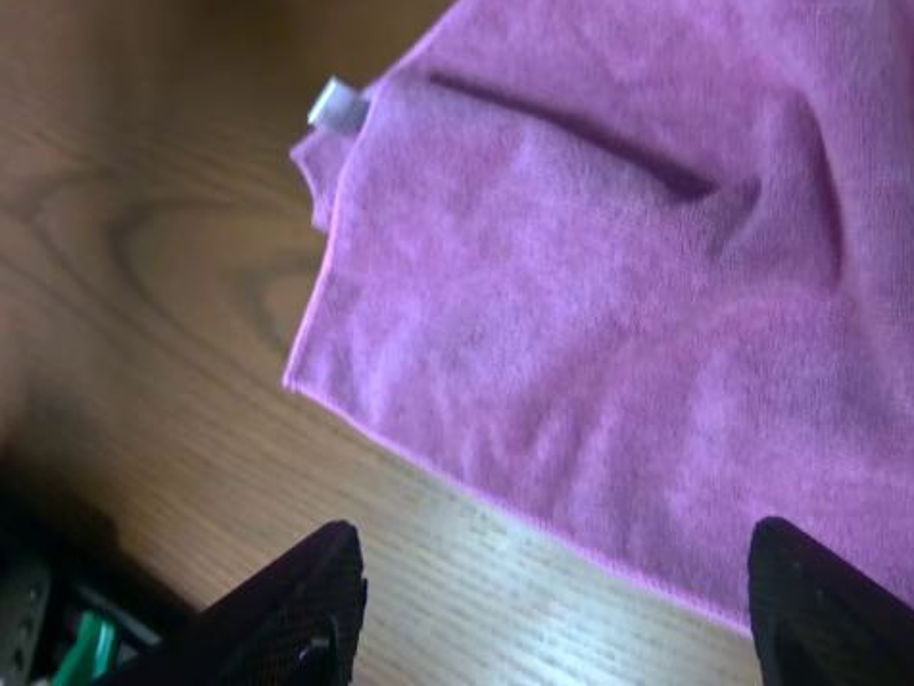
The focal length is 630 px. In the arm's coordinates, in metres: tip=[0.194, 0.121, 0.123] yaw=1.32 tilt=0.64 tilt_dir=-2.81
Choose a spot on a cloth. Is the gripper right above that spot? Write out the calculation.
Cloth: pixel (661, 321)
Where the gripper would land: (695, 469)
Gap right in the picture ≈ -0.009 m
Gap up in the picture ≈ 0.051 m
Picture right, in the arm's axes = (cos(yaw), sin(yaw)) = (cos(1.32), sin(1.32)) = (0.248, 0.969)
Picture up, in the arm's axes = (-sin(yaw), cos(yaw)) = (-0.969, 0.248)
Move = gap right × picture right + gap up × picture up = -0.009 × (0.248, 0.969) + 0.051 × (-0.969, 0.248) = (-0.052, 0.004) m
Goal = tip + move = (0.194, 0.121) + (-0.052, 0.004) = (0.142, 0.125) m
Distance to move = √((-0.052)² + 0.004²) = 0.052 m
Lined up (within 0.02 m)? 0.052 ≥ 0.02, so no
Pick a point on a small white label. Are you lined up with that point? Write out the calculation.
Small white label: pixel (342, 106)
Where the gripper would land: (695, 469)
Gap right in the picture ≈ -0.136 m
Gap up in the picture ≈ 0.145 m
Picture right, in the arm's axes = (cos(yaw), sin(yaw)) = (cos(1.32), sin(1.32)) = (0.248, 0.969)
Picture up, in the arm's axes = (-sin(yaw), cos(yaw)) = (-0.969, 0.248)
Move = gap right × picture right + gap up × picture up = -0.136 × (0.248, 0.969) + 0.145 × (-0.969, 0.248) = (-0.174, -0.096) m
Goal = tip + move = (0.194, 0.121) + (-0.174, -0.096) = (0.020, 0.025) m
Distance to move = √((-0.174)² + (-0.096)²) = 0.199 m
Lined up (within 0.02 m)? 0.199 ≥ 0.02, so no
